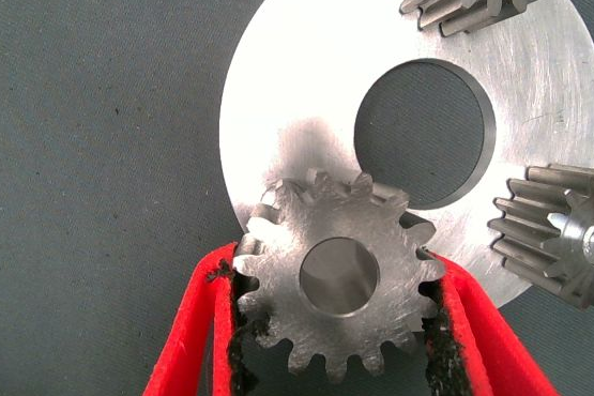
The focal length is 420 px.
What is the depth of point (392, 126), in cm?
14.7
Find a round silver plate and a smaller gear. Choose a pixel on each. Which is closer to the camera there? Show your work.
Round silver plate: pixel (294, 85), depth: about 13.7 cm
Smaller gear: pixel (338, 276), depth: about 8.4 cm
Depths: 8.4 < 13.7
Answer: smaller gear
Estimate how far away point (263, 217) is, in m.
0.08
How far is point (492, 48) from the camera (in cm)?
14.3
